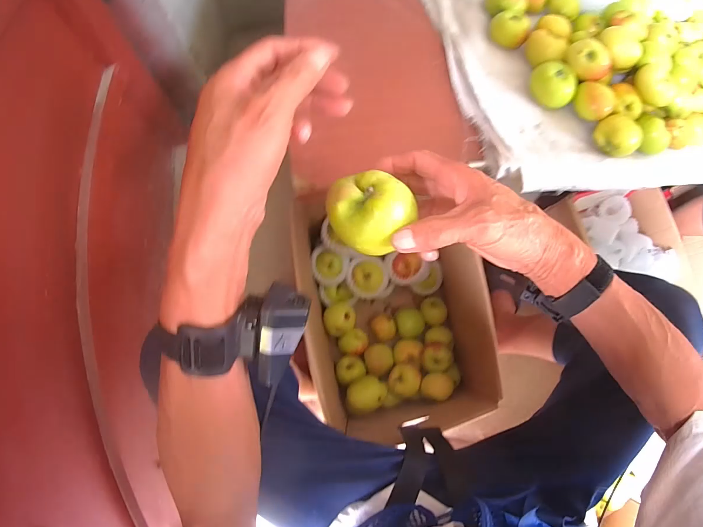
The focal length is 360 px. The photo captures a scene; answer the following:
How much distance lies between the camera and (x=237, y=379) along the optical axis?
0.779ft

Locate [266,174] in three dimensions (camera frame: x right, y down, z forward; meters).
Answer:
(-0.047, -0.049, 0.190)

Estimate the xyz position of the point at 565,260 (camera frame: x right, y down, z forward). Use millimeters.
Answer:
(165, -5, 245)

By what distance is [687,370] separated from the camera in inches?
7.85

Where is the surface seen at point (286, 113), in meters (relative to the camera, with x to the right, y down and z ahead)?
(-0.038, -0.081, 0.182)

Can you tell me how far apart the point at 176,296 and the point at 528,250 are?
240 mm

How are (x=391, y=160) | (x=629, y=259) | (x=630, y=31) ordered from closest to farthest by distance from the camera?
(x=391, y=160), (x=630, y=31), (x=629, y=259)

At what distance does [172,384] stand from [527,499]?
1.374 ft

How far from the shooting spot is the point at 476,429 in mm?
709

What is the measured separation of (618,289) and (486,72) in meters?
0.330

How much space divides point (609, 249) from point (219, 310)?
72.4 centimetres

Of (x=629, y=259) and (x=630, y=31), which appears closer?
(x=630, y=31)

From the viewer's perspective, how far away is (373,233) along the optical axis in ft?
0.891

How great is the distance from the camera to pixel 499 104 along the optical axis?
1.318ft

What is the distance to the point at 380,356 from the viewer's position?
696 millimetres

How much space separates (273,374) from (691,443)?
1.153 feet

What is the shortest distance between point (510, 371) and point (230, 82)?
2.558 feet

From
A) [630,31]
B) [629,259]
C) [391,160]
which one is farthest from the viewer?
[629,259]

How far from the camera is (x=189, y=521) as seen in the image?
0.724 feet

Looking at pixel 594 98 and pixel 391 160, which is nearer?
pixel 391 160

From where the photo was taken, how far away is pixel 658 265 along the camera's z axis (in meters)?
0.561

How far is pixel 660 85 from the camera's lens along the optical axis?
1.030ft
